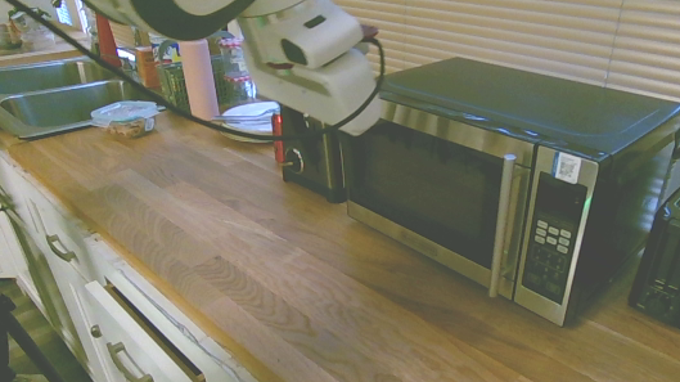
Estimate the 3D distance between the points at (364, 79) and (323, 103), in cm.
5.7
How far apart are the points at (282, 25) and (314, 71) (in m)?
0.050
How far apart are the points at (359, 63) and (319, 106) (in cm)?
7.1
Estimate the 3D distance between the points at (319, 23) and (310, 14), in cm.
1.7
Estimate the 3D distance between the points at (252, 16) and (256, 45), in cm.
2.9
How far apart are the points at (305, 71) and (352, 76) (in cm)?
4.6
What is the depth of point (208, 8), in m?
0.397
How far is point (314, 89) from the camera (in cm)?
51.1
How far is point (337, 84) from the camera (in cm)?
46.5
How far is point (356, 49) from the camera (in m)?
0.480
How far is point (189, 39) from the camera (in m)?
0.412
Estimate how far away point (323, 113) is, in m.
0.527
